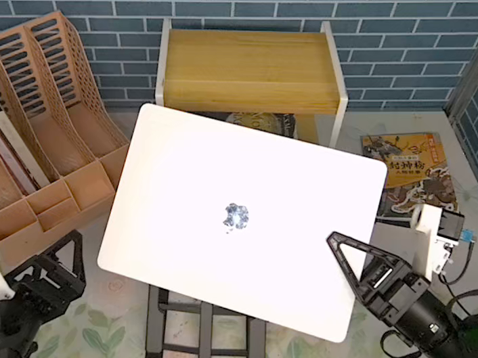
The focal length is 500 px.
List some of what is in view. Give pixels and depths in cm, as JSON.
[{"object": "silver laptop", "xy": [239, 219], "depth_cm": 58.9}, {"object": "books in file organizer", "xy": [27, 178], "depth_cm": 93.8}, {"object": "black laptop stand", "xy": [159, 303], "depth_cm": 85.6}, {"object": "black book on shelf", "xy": [271, 121], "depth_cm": 97.1}, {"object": "white wooden two-tier shelf", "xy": [292, 81], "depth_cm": 82.4}, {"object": "colourful tiger cover book", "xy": [417, 174], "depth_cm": 108.3}]
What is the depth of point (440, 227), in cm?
55.1
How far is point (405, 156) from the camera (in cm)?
112.0
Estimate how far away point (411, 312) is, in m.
0.536
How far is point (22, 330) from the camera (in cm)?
55.1
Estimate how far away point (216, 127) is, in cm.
61.1
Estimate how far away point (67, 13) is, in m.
1.033
